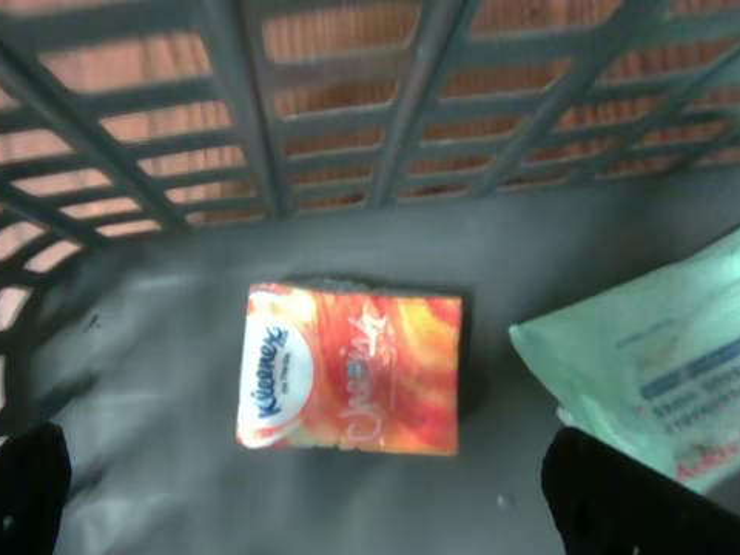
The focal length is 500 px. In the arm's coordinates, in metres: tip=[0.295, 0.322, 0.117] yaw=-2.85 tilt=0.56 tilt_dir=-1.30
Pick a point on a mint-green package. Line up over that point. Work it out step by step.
Mint-green package: at (660, 359)
Where the gripper would land: (298, 403)
Offset right in the image ≈ 0.125 m
Offset up in the image ≈ 0.014 m
Image right, in the arm's axes = (cos(yaw), sin(yaw)) = (cos(-2.85), sin(-2.85)) = (-0.958, -0.287)
Image up, in the arm's axes = (-sin(yaw), cos(yaw)) = (0.287, -0.958)
Move = offset right × image right + offset up × image up = 0.125 × (-0.958, -0.287) + 0.014 × (0.287, -0.958) = (-0.116, -0.049) m
Goal = tip + move = (0.295, 0.322) + (-0.116, -0.049) = (0.179, 0.273) m
Length of the move = √((-0.116)² + (-0.049)²) = 0.126 m
Already lined up (within 0.02 m)? 0.126 ≥ 0.02, so no
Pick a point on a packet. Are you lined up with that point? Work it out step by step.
Packet: at (349, 361)
Where the gripper would land: (298, 403)
Offset right in the image ≈ 0.017 m
Offset up in the image ≈ 0.014 m
Image right, in the arm's axes = (cos(yaw), sin(yaw)) = (cos(-2.85), sin(-2.85)) = (-0.958, -0.287)
Image up, in the arm's axes = (-sin(yaw), cos(yaw)) = (0.287, -0.958)
Move = offset right × image right + offset up × image up = 0.017 × (-0.958, -0.287) + 0.014 × (0.287, -0.958) = (-0.012, -0.018) m
Goal = tip + move = (0.295, 0.322) + (-0.012, -0.018) = (0.283, 0.304) m
Length of the move = √((-0.012)² + (-0.018)²) = 0.022 m
Lined up (within 0.02 m)? 0.022 ≥ 0.02, so no
